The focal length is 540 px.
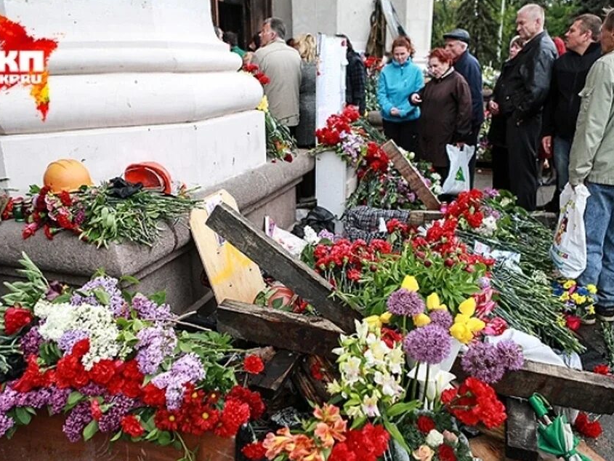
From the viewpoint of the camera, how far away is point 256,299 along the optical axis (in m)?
2.69

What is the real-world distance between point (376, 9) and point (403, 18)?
1021 millimetres

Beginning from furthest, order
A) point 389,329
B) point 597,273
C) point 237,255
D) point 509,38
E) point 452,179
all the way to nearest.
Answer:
1. point 509,38
2. point 452,179
3. point 597,273
4. point 237,255
5. point 389,329

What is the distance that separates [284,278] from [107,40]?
152cm

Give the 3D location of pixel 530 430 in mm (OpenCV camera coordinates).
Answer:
(765, 685, 1862)

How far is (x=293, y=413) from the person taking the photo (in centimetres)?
202

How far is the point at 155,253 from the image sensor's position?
2330 millimetres

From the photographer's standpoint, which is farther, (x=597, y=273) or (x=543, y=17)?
(x=543, y=17)

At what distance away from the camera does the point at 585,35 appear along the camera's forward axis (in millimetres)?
4700

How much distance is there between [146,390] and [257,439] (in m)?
0.42

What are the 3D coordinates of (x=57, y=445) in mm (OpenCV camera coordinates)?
(-914, 785, 1944)

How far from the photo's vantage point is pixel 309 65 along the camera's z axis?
5887 mm

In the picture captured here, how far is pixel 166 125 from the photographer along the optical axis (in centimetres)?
282

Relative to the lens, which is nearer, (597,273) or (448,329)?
(448,329)

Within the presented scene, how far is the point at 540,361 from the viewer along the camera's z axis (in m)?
2.20

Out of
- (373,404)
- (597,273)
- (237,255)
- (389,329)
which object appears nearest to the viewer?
(373,404)

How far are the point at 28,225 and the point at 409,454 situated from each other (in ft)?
5.83

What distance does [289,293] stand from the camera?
8.78 ft

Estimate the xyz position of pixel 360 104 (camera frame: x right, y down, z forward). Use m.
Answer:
(0.67, -1.59, 6.79)

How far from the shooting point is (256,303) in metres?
2.64

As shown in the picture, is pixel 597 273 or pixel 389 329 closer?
pixel 389 329

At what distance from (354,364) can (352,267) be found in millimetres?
1028

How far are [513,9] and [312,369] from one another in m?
31.2
